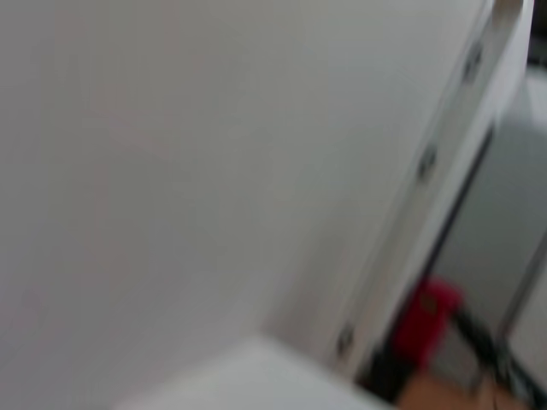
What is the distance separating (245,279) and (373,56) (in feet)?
1.33

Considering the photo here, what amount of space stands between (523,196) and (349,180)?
1.62 metres

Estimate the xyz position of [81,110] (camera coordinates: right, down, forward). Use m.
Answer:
(-0.131, -0.068, 0.370)

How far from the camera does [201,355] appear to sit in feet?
2.48

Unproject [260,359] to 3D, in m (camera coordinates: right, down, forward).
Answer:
(-0.014, 0.259, 0.887)

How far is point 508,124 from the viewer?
229.2 cm

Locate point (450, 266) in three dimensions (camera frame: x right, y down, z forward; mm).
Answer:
(836, 277, 2401)

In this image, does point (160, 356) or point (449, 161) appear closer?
point (160, 356)

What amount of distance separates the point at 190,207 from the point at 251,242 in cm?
20.2

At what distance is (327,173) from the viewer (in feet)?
2.89

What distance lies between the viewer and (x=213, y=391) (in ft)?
2.42

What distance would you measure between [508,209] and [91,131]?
2.28 metres

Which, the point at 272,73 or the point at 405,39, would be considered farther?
the point at 405,39

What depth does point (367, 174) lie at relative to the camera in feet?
3.59

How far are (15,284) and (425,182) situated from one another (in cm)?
141.1

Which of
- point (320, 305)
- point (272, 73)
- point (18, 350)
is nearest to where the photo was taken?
point (18, 350)

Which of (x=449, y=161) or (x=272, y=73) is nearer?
(x=272, y=73)

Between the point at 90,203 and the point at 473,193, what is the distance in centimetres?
219.8

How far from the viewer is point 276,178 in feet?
2.32

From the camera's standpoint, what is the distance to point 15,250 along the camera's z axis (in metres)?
0.38

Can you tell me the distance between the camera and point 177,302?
2.032 ft

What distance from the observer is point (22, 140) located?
0.34m

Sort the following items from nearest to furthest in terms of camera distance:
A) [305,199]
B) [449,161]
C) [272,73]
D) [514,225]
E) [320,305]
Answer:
[272,73]
[305,199]
[320,305]
[449,161]
[514,225]
